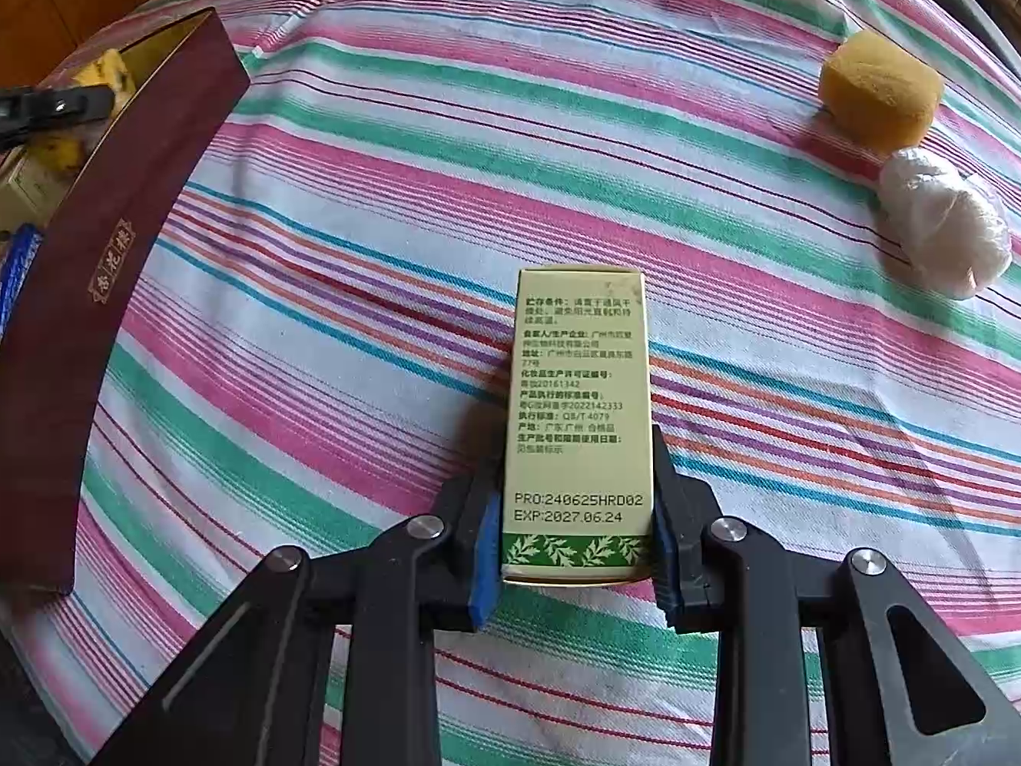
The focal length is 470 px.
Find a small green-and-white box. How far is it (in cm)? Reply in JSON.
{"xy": [578, 459], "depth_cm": 9.3}
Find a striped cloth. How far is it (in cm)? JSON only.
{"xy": [558, 71], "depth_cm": 19.6}
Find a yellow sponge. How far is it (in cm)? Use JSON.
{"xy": [877, 91], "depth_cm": 16.2}
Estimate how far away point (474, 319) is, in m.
0.140
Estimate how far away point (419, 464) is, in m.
0.120
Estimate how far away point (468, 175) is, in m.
0.166
